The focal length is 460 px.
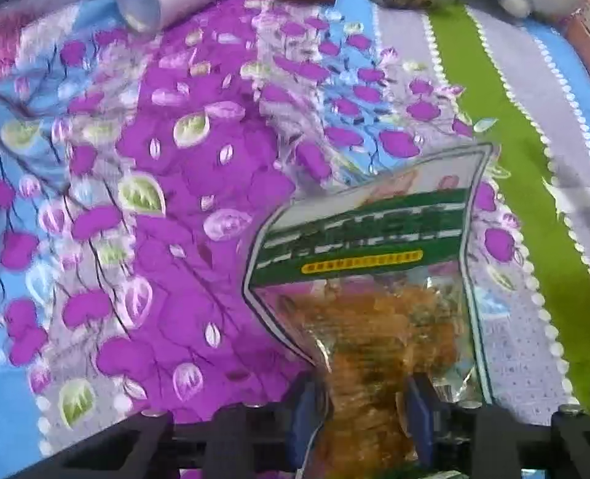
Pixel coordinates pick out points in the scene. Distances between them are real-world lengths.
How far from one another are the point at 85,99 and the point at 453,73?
0.257 meters

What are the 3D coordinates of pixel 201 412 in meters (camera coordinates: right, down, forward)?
(-0.037, 0.064, 0.163)

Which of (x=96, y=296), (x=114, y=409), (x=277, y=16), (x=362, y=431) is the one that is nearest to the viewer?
(x=362, y=431)

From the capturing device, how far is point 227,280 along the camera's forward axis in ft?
0.652

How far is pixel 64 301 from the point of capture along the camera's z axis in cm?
18.9

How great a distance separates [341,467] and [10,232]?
0.630ft

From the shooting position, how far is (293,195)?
21.8cm

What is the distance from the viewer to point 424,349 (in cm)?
14.8

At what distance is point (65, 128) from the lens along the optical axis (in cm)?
24.2

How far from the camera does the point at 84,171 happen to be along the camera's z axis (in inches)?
9.13

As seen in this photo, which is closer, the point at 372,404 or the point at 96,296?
the point at 372,404

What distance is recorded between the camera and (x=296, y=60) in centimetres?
31.1

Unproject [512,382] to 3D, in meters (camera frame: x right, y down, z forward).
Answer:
(0.089, 0.059, 0.168)

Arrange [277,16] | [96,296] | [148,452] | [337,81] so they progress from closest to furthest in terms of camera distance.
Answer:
1. [148,452]
2. [96,296]
3. [337,81]
4. [277,16]

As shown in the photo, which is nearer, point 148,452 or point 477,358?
point 148,452

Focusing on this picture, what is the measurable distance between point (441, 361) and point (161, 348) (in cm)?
10.9

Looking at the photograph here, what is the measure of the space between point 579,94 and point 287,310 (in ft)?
1.018

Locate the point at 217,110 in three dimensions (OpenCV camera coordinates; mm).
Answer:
(-45, -72, 250)

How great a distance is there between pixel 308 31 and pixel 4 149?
0.235 metres

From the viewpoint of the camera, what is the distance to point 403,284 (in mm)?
153

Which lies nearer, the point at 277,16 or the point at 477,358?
the point at 477,358

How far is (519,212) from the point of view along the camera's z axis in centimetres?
22.8

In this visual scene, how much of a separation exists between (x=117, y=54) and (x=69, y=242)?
0.169m
